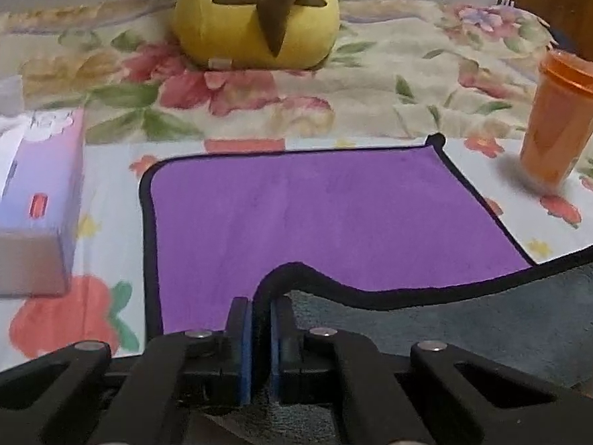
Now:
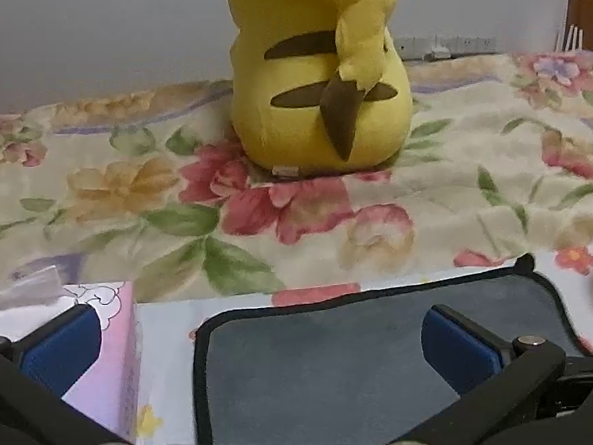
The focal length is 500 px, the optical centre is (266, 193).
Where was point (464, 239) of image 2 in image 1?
[380, 125]
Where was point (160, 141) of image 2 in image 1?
[105, 41]
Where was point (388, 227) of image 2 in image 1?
[310, 111]
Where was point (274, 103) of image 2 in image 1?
[215, 0]
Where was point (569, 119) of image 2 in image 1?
[488, 57]
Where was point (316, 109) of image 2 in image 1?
[252, 7]
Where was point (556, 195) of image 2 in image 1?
[469, 105]
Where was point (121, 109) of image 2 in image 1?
[69, 16]
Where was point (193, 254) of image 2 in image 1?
[133, 119]
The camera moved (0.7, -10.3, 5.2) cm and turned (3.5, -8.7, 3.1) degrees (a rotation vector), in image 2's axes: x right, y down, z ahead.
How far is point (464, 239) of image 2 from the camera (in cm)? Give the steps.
In image 1: (380, 125)
Lens distortion: too large to triangulate
Depth by eye ≈ 49.0 cm
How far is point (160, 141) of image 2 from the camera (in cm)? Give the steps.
In image 1: (105, 41)
Lens distortion: too large to triangulate
Depth by eye ≈ 69.8 cm
